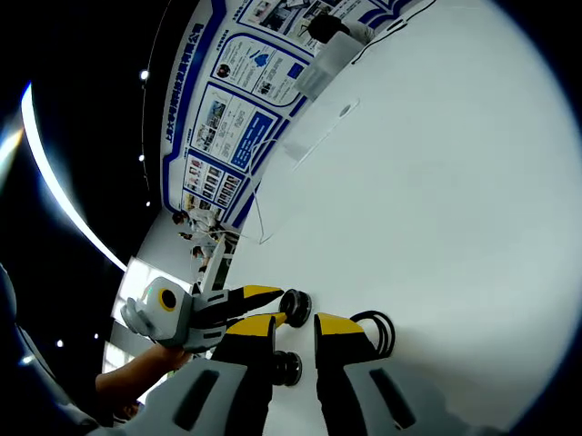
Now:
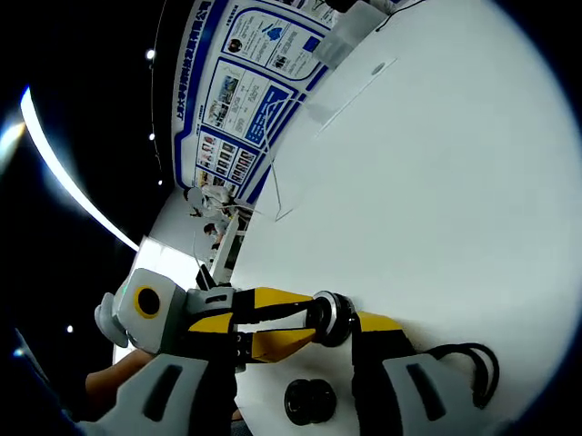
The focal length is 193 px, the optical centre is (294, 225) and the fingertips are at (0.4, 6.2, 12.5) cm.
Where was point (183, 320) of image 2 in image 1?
[191, 314]
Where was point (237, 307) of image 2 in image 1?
[232, 299]
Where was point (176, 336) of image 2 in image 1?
[188, 327]
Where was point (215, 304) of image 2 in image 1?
[215, 301]
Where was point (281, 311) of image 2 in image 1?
[262, 299]
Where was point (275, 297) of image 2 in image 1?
[258, 290]
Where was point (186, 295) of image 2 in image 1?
[192, 298]
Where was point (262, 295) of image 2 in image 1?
[249, 290]
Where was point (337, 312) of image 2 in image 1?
[298, 302]
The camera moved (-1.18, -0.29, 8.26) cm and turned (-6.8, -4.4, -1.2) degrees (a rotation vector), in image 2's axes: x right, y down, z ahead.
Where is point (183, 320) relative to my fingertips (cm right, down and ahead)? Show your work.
Same point in image 1: (191, 314)
Lens distortion: large, but it mostly cancels out here
With the camera's turn undone = (191, 314) rotated by (6.8, 4.4, 1.2) degrees = (212, 283)
Shift in y = 283 − 320 = -37 px
Pixels from centre = 283 − 225 = 58 px
Depth = (focal length × move down − pixels from centre × move ahead) ÷ shift = (193 × (-0.29) − 58 × 8.26) ÷ (-37) = (-55.97 − 479.08) ÷ (-37) = -535.05 ÷ (-37) = 14.5 cm
Right of the camera ≈ -10.6 cm
Down from the camera ≈ 9.1 cm
Offset = (right, down, depth) − fingertips = (-10.6, 9.1, 14.5) − (0.4, 6.2, 12.5) = (-11.0, 2.9, 2.0) cm
Is that point where the fingertips would close? no
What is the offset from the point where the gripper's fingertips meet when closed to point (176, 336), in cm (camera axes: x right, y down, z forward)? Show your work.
Same point in image 1: (188, 327)
Lens distortion: too large to triangulate
Depth by eye ≈ 13.2 cm
Right of the camera ≈ -11.0 cm
Down from the camera ≈ 10.4 cm
Offset = (right, down, depth) − fingertips = (-11.0, 10.4, 13.2) − (0.4, 6.2, 12.5) = (-11.4, 4.2, 0.7) cm
Is that point where the fingertips would close? no
